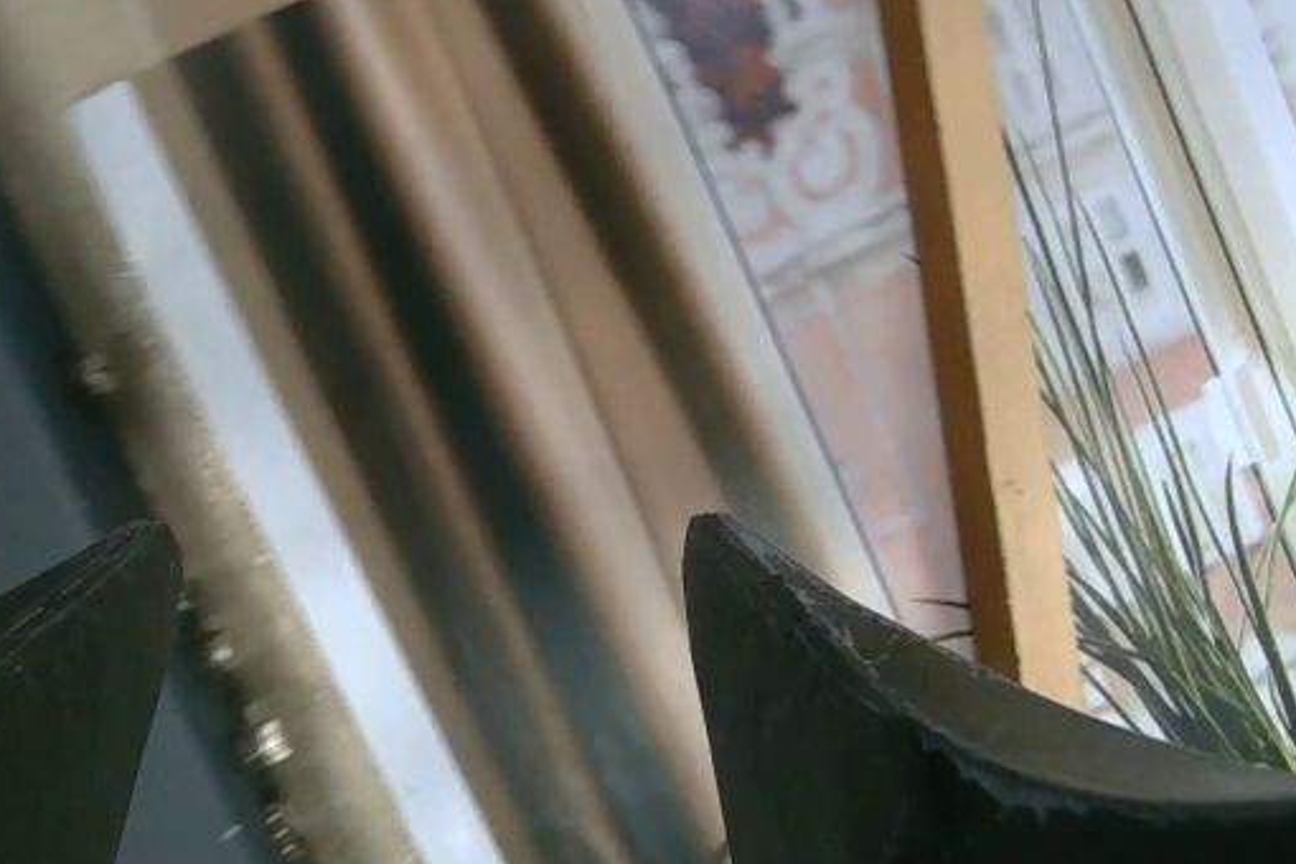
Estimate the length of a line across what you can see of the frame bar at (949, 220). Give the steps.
Physical size ≈ 2.4 cm
Edges: (914, 225), (1015, 211)
Size in the image = √((1015 - 914)² + (225 - 211)²) = 102 px
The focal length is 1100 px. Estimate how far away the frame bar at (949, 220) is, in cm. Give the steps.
Distance from the camera = focal length × physical size / size in the image = 1100 × 2.4 / 102 = 25.9 cm
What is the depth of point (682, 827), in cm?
26.9
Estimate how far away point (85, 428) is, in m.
0.241
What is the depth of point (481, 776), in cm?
26.5
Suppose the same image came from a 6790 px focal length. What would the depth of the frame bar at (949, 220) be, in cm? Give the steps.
Distance from the camera = focal length × physical size / size in the image = 6790 × 2.4 / 102 = 159.8 cm
